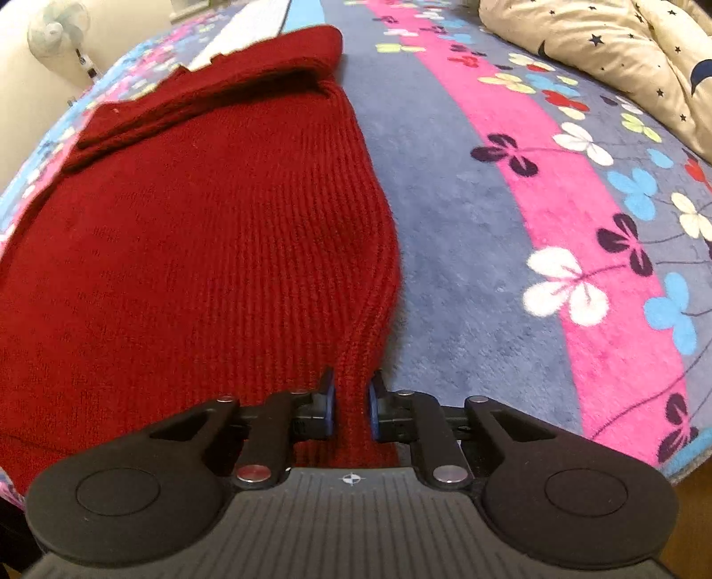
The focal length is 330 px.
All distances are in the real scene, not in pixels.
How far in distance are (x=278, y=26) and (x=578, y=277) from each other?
2.684 feet

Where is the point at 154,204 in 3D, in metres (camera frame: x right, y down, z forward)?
(-0.173, -0.082, 0.246)

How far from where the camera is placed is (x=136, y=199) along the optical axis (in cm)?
25.4

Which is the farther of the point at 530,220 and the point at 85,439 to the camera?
the point at 530,220

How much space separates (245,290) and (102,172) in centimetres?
32.3

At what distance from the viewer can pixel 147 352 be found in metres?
0.159

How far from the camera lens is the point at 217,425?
73mm

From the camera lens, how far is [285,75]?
0.973ft

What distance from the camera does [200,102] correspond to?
0.314 metres

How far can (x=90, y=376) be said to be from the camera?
0.496ft

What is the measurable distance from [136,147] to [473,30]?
2.118 ft

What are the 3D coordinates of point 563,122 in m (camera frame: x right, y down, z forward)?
(0.234, -0.195, 0.278)

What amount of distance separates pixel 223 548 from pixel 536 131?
0.370 metres

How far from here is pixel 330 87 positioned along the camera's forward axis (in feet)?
0.965

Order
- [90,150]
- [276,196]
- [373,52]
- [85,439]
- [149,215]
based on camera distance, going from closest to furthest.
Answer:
1. [85,439]
2. [276,196]
3. [149,215]
4. [90,150]
5. [373,52]

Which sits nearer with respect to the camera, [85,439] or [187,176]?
[85,439]

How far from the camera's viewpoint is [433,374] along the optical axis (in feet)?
0.559

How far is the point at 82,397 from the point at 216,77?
368 mm

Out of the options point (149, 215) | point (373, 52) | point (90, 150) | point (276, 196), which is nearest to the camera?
point (276, 196)

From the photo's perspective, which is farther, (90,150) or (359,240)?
(90,150)

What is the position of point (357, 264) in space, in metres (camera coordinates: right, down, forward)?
(0.002, -0.017, 0.171)

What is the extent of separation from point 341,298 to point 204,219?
11.7 centimetres

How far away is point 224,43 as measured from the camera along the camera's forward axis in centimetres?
58.3
